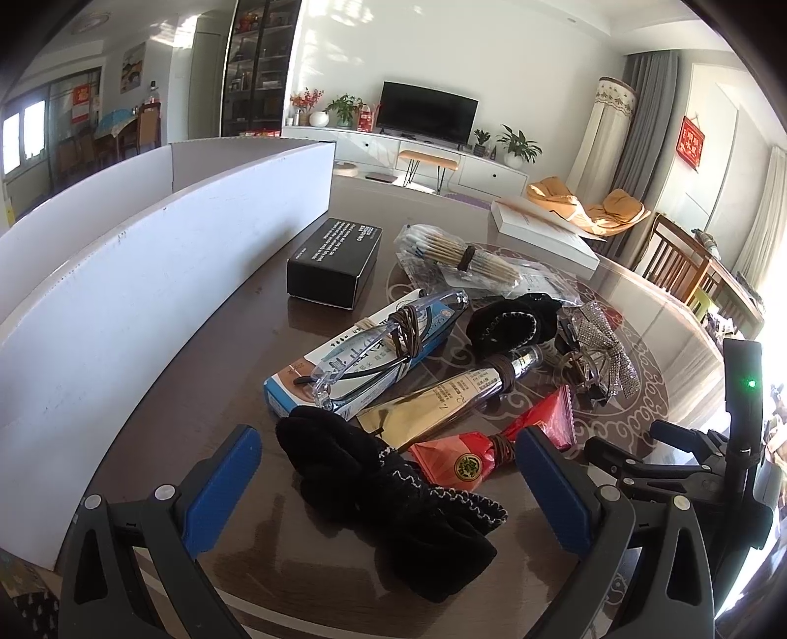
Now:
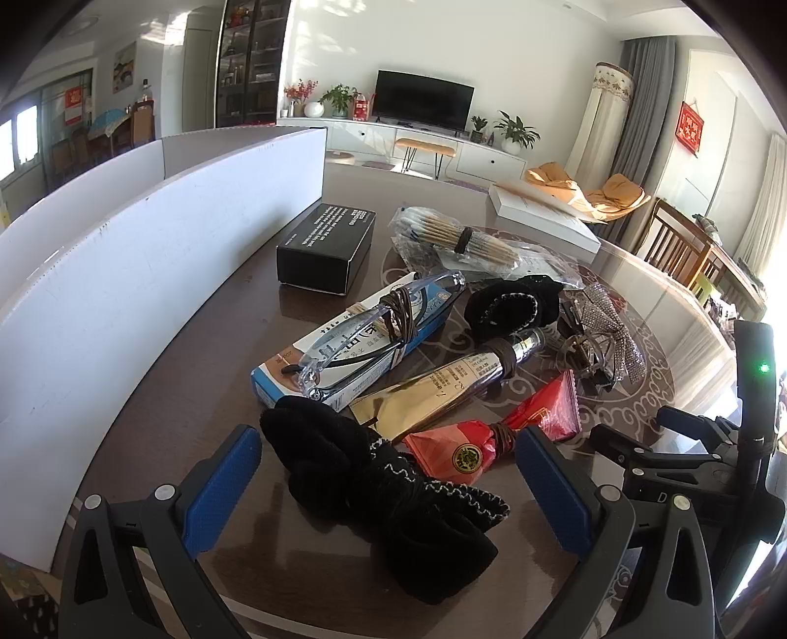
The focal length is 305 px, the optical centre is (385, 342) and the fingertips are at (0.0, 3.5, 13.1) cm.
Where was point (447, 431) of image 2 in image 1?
[449, 441]
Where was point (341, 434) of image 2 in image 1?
[352, 442]
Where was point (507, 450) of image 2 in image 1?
[505, 460]
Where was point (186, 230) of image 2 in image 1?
[201, 241]
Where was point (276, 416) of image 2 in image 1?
[291, 424]
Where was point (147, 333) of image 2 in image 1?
[161, 338]
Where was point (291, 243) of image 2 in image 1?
[302, 257]
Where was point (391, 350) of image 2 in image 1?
[398, 365]
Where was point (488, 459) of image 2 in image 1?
[487, 468]
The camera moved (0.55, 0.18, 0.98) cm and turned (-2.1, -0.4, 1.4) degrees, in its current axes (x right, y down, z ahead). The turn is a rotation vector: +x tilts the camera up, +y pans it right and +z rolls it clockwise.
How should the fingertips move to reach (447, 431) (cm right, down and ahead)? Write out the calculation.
In image 1: (449, 441)
Lens distortion: small
With the camera's turn undone = (449, 441) rotated by (2.1, 0.4, -1.4) degrees = (453, 427)
Shift in x = 453 − 447 = 6 px, too small to triangulate
Depth ≈ 14.1 cm
Right of the camera ≈ 3.0 cm
Down from the camera ≈ 4.3 cm
From the fingertips = (right, down, depth) − fingertips = (3.0, 4.3, 14.1) − (0.0, 3.5, 13.1) = (3.0, 0.8, 1.0) cm
Between the fingers? maybe
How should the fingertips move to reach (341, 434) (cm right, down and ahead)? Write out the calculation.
In image 1: (352, 442)
Lens distortion: small
With the camera's turn undone = (352, 442) rotated by (2.1, 0.4, -1.4) degrees = (357, 430)
Shift in x = 357 − 341 = 16 px
Pixels from centre = 357 − 385 = -28 px
Depth = (focal length × move right − pixels from centre × move ahead) / shift = (305 × 0.55 − (-28) × 0.98) / 16 = (167.75 − (-27.44)) / 16 = 195.19 / 16 = 12.2 cm
Right of the camera = (x − centre x) × depth / focal length = (341 − 385) × 12.2 / 305 = -1.8 cm
Down from the camera = (y − centre y) × depth / focal length = (434 − 342) × 12.2 / 305 = 3.7 cm
From the fingertips = (right, down, depth) − fingertips = (-1.8, 3.7, 12.2) − (0.0, 3.5, 13.1) = (-1.8, 0.2, -0.9) cm
Between the fingers? yes
